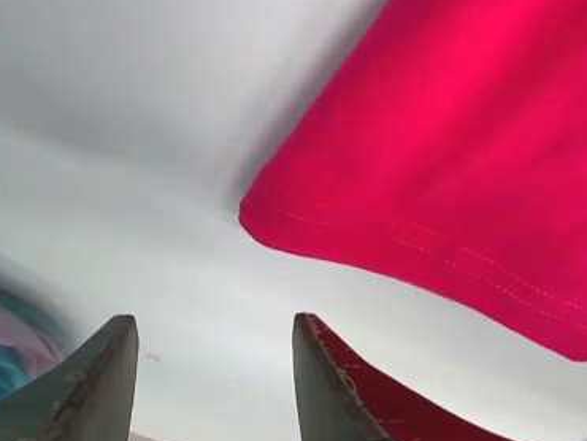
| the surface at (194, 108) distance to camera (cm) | 17.1 |
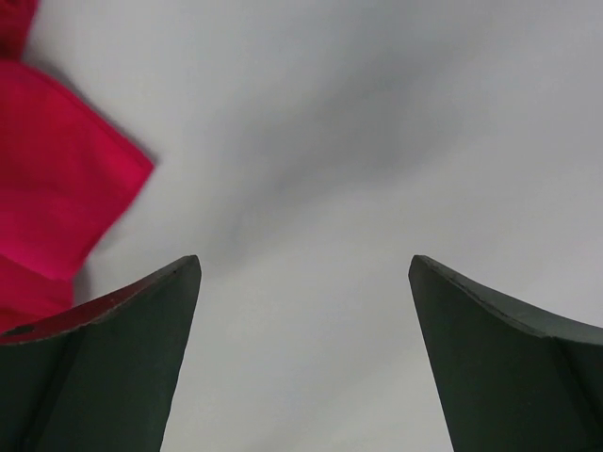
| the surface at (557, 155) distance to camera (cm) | 23.8 |
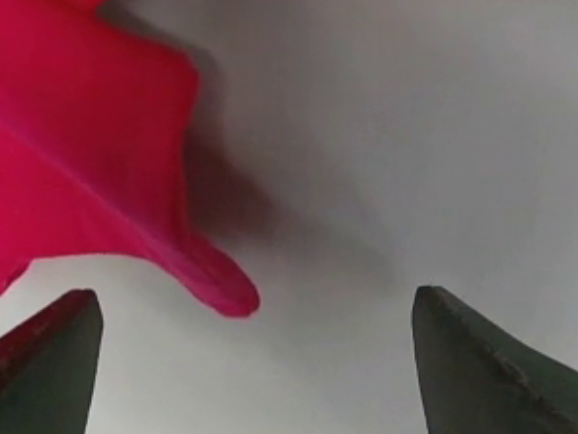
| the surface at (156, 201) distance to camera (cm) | 14.4 |
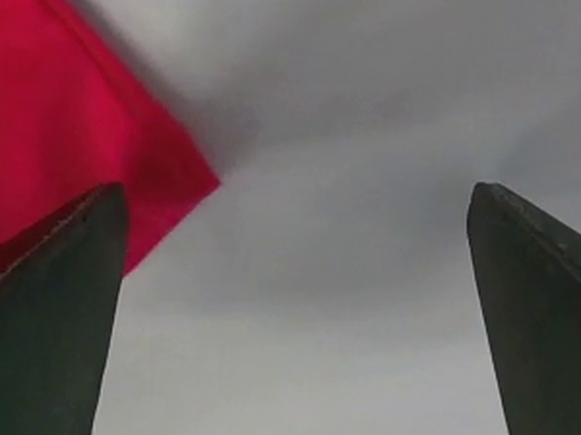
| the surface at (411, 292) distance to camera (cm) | 17.0 |
